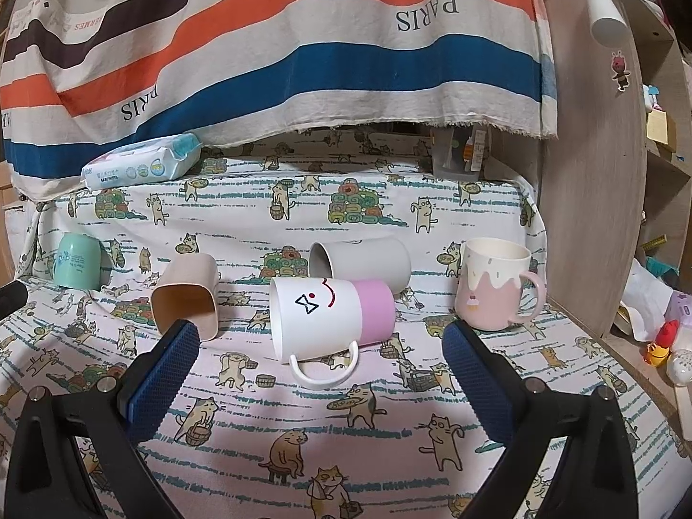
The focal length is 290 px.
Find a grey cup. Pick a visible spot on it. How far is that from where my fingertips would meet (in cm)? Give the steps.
Where the fingertips would meet: pixel (323, 317), depth: about 12.9 cm
Grey cup: pixel (359, 266), depth: about 32.7 cm
Forward = object depth - fingertip depth = 32.7 - 12.9 = 19.8 cm
Right of the fingertips: about 4.2 cm
Down from the fingertips: about -0.3 cm
Total distance = sqrt(forward^2 + right^2 + down^2) = sqrt(19.8^2 + 4.2^2 + (-0.3)^2) = 20.2 cm
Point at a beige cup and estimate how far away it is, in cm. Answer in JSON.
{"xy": [187, 297], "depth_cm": 31.5}
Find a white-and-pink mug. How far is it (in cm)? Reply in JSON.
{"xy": [329, 316], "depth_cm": 23.6}
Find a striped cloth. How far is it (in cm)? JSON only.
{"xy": [273, 34], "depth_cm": 34.3}
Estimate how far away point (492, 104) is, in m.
0.289
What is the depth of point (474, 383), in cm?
7.7
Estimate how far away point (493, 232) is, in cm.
39.5
